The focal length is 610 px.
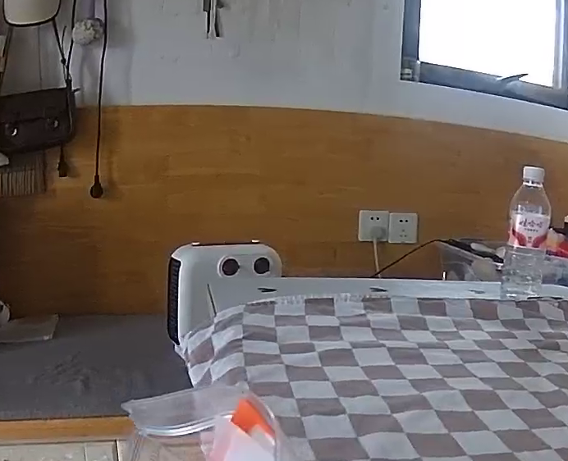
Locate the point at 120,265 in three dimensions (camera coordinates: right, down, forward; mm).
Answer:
(-420, 77, 1544)

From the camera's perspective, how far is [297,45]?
1.584 metres

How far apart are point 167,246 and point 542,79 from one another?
49.84 inches

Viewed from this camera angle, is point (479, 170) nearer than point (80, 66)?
No

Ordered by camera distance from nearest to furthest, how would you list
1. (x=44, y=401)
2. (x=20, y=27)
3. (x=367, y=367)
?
(x=367, y=367) → (x=44, y=401) → (x=20, y=27)

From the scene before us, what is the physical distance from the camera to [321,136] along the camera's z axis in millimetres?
1617

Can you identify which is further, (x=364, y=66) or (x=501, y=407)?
(x=364, y=66)

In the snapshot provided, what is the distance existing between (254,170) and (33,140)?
566 millimetres

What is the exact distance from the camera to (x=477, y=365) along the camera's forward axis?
23.89 inches

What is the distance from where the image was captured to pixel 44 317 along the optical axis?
1.502 meters

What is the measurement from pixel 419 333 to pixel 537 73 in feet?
4.719

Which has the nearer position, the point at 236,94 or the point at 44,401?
the point at 44,401

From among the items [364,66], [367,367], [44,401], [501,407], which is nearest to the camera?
[501,407]

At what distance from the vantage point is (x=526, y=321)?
77.8cm

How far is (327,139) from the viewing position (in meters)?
1.623

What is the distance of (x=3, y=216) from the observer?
1461 millimetres

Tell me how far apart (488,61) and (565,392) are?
1.462 meters

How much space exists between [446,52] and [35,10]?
1135 millimetres

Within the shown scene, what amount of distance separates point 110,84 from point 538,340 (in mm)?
1207

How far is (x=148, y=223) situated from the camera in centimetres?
154.9

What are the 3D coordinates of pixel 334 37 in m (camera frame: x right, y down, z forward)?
(0.125, -0.530, 1.602)

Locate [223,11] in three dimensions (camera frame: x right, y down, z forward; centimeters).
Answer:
(-16.0, -58.1, 153.4)

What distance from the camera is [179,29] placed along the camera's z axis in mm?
1516
